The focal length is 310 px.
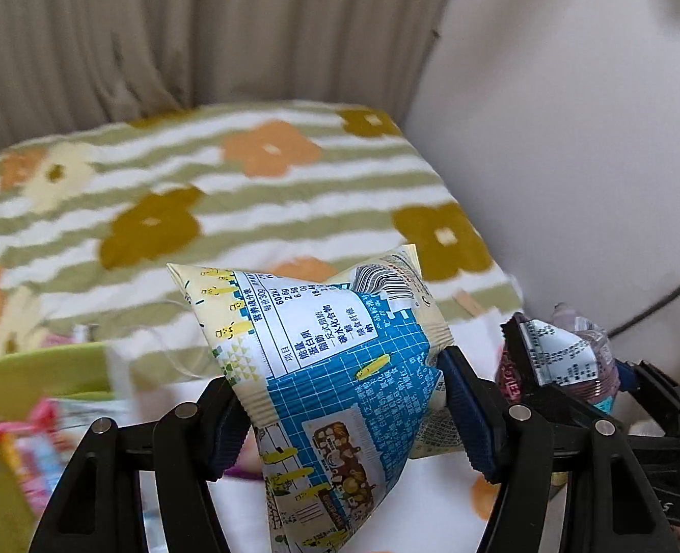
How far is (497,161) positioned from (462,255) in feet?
1.233

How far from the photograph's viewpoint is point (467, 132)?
99.6 centimetres

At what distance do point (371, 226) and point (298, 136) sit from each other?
17.96 inches

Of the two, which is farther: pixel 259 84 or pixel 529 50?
pixel 259 84

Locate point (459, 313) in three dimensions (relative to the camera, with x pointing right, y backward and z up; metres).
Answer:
(0.282, -0.705, -0.088)

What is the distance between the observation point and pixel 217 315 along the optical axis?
0.290 feet

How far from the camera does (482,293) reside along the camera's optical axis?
747 millimetres

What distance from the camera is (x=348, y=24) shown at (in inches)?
36.82

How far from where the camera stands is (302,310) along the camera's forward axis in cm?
9.7

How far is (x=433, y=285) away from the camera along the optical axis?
2.437ft

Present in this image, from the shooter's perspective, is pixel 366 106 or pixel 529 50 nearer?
pixel 529 50

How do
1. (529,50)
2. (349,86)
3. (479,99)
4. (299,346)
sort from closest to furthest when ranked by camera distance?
(299,346) → (529,50) → (479,99) → (349,86)

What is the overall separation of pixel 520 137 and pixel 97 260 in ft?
4.000

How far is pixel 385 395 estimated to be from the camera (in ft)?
0.313

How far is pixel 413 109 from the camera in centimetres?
127.1

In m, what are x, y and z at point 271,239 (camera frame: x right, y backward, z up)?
(-0.168, -0.749, 0.089)

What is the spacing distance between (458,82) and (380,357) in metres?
1.243

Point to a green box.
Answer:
[3,417]
